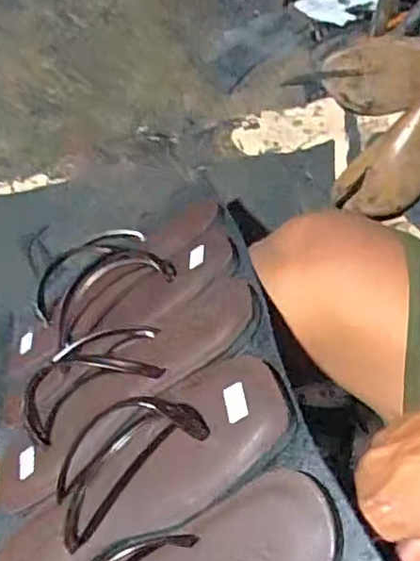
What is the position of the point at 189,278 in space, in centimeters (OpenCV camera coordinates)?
(-1.3, 0.2, 45.8)

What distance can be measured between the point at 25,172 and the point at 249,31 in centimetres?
33.8

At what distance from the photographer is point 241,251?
1.516ft

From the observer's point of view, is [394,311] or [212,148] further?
[212,148]

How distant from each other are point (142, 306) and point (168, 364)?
0.277 ft

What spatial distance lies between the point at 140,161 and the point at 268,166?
150 millimetres

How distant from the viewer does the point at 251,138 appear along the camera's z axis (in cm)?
73.0

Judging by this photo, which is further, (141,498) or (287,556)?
(141,498)

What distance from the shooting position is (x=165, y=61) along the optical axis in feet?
2.71

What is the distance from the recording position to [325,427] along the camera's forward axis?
0.55 metres

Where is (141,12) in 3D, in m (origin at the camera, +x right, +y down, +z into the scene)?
(-0.083, -0.341, 0.862)

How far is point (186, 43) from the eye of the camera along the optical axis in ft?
2.74

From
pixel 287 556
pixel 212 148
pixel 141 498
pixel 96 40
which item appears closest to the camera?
pixel 287 556

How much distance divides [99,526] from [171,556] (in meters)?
0.06

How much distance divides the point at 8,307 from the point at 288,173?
13.42 inches

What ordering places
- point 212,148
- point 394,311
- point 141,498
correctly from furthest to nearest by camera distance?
point 212,148 → point 394,311 → point 141,498

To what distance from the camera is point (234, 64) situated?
81.4 cm

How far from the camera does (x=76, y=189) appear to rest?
0.73 m

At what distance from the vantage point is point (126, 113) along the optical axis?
0.79 metres

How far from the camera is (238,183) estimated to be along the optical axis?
697 millimetres

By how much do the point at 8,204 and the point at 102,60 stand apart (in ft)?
0.78

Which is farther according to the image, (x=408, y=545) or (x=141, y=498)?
(x=141, y=498)

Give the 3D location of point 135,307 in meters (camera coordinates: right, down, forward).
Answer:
(-0.057, 0.025, 0.487)
